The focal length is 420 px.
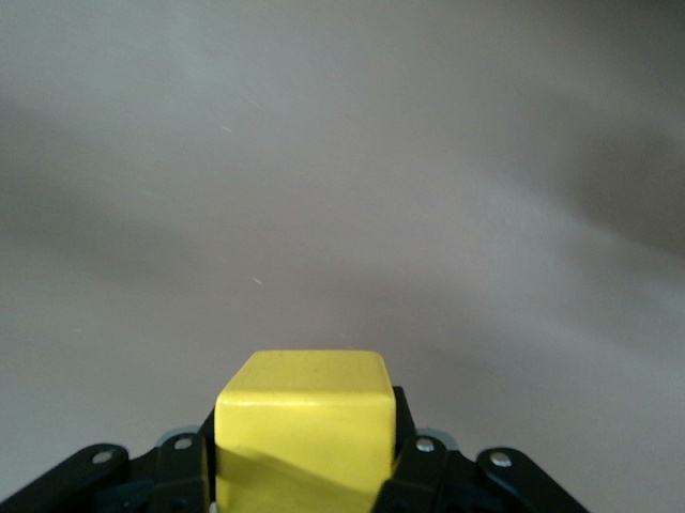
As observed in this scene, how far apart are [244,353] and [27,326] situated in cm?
21.8

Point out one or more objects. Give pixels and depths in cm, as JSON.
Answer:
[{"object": "yellow block", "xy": [303, 426], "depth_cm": 10.9}]

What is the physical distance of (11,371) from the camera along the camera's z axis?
42.0 cm

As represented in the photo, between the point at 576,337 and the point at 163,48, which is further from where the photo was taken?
the point at 576,337

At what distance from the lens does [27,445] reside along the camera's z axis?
438mm

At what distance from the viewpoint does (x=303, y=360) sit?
145 millimetres

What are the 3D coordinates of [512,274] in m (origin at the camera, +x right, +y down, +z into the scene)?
(0.167, 0.016, 0.412)

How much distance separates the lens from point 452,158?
0.387 m

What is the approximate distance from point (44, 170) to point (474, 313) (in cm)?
43.4

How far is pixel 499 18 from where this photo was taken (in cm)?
36.3

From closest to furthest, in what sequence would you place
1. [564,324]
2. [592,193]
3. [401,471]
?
[401,471], [592,193], [564,324]

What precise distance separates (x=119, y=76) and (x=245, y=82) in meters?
0.112

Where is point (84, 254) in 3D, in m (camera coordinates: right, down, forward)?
(-0.252, -0.003, 0.397)

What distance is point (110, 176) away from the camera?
0.382 m

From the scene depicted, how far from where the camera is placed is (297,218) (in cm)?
39.5

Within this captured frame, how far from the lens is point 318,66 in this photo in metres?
0.367

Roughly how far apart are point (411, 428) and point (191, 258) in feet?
1.072
